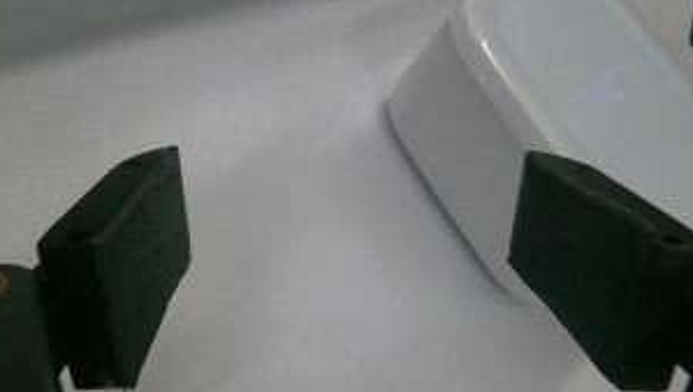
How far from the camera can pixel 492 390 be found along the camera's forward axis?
0.608ft

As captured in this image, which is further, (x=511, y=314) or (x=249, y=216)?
(x=511, y=314)

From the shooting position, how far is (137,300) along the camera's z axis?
0.267 ft

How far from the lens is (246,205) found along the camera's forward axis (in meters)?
0.173

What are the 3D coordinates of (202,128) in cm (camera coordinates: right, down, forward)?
(-5.2, -2.4, 17.8)

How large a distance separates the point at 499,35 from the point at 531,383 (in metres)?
0.129

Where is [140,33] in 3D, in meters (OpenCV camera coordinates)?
(-0.078, -0.061, 0.183)

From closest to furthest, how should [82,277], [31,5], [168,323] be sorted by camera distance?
1. [82,277]
2. [168,323]
3. [31,5]

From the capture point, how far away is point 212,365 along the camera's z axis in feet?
0.474

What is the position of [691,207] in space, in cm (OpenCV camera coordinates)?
(12.4, 0.4, 18.8)

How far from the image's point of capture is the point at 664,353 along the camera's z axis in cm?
8.2

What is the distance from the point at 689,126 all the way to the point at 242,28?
7.22 inches

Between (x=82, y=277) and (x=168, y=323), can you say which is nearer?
(x=82, y=277)

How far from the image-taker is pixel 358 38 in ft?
0.778

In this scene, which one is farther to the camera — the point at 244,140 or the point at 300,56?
the point at 300,56

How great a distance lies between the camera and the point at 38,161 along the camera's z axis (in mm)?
147

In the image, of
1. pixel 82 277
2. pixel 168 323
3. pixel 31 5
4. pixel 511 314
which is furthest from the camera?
pixel 511 314

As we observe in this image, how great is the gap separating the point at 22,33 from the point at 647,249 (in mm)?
187

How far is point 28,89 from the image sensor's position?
155 mm

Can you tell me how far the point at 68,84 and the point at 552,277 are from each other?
156 millimetres

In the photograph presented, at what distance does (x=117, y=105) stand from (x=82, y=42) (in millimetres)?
28

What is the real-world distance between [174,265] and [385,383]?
0.315ft

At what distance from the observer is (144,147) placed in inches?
6.49
